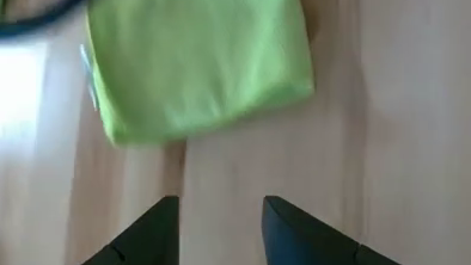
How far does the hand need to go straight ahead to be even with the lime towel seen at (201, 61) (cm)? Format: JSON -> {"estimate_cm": 12.3}
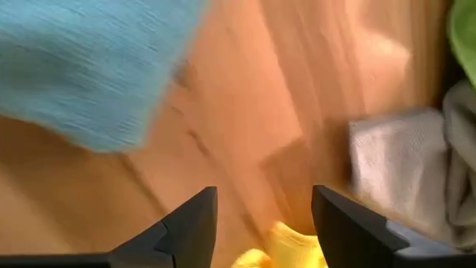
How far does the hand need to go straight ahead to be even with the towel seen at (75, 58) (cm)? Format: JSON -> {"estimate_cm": 0.8}
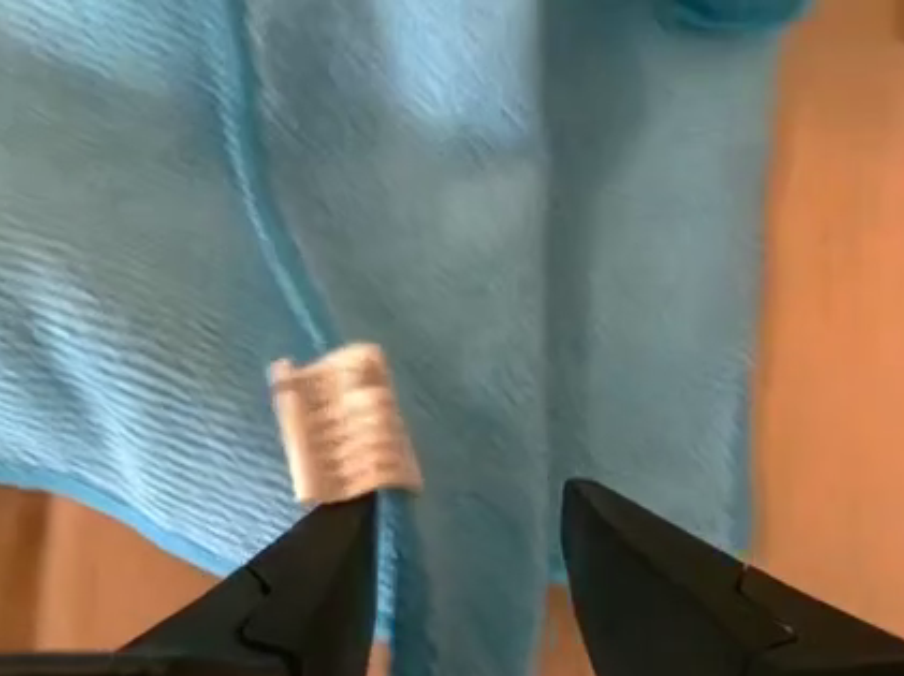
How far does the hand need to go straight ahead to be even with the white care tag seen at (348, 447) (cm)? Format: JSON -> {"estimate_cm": 0.6}
